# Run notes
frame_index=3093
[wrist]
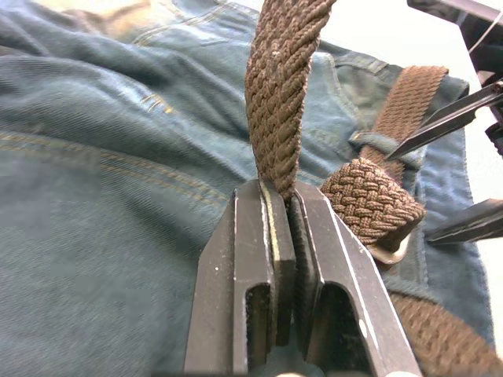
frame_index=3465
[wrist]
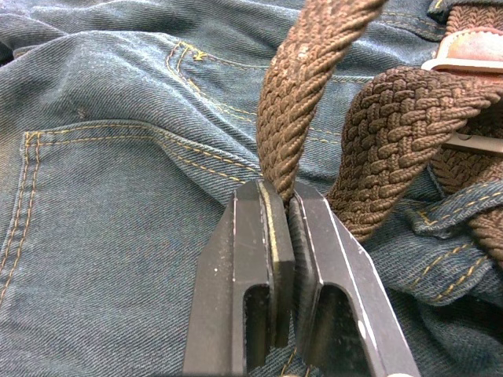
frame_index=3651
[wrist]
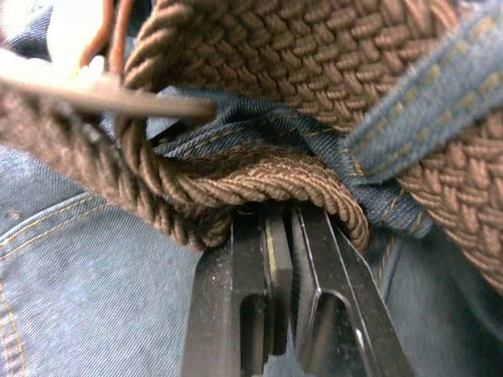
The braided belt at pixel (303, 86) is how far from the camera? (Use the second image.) About 7.4 cm from the camera.
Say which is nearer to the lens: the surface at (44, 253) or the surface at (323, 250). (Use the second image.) Going with the surface at (323, 250).
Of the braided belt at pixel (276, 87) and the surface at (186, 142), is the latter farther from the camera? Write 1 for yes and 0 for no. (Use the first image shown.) 1
